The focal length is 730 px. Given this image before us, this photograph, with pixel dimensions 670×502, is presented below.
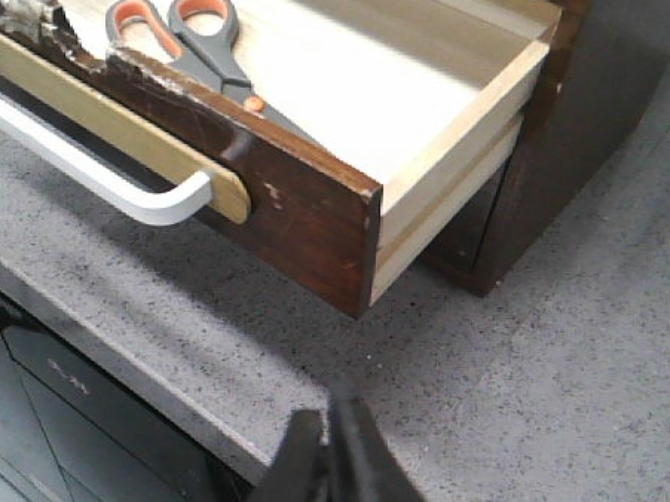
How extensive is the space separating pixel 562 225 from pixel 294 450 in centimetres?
45.7

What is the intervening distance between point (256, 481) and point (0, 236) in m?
0.233

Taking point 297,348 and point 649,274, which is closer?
point 297,348

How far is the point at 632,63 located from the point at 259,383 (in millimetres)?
292

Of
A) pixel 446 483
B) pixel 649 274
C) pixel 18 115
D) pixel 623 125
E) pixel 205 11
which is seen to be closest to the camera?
pixel 18 115

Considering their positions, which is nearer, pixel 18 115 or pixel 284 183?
pixel 284 183

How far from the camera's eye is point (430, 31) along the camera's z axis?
45.1 centimetres

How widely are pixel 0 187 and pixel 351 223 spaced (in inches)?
13.18

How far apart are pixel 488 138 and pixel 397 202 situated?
8.1cm

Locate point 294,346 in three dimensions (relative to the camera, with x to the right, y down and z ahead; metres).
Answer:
(-0.024, 0.057, 0.435)

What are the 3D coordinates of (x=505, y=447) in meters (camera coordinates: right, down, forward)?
(0.092, 0.107, 0.398)

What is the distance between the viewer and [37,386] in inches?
26.35

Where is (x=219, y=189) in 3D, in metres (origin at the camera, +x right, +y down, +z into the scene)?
(-0.049, -0.026, 0.311)

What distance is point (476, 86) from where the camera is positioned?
41.6 centimetres

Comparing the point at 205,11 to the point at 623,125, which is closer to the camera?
the point at 205,11

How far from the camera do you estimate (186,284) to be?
462 mm

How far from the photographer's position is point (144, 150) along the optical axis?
32.8 centimetres

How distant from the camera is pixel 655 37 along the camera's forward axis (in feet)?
1.539

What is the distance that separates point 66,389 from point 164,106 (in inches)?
15.04

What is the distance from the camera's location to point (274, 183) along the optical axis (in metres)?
0.290

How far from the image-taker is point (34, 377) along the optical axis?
65.3 cm

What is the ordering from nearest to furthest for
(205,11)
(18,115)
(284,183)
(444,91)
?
(284,183) < (18,115) < (444,91) < (205,11)

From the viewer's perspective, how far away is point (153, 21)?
42.0 centimetres
